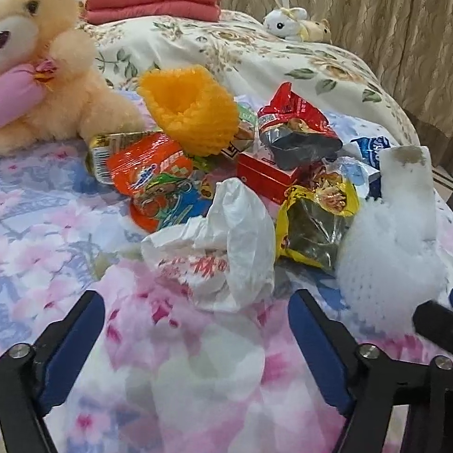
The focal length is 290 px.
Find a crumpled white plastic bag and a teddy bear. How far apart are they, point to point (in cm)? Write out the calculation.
Crumpled white plastic bag: at (226, 246), depth ≈ 13.9 cm
Teddy bear: at (30, 64), depth ≈ 19.2 cm
Gap across the image ≈ 21.2 cm
Depth gap = 19.2 - 13.9 = 5.3 cm
Total distance = √(gap across the image² + depth gap²) = √(21.2² + 5.3²) = 21.9 cm
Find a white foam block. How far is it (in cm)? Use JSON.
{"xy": [406, 186], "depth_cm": 18.6}
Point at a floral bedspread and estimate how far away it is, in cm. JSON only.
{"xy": [20, 246], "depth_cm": 17.8}
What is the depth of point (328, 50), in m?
0.802
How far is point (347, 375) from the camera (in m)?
0.064
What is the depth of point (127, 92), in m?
0.396
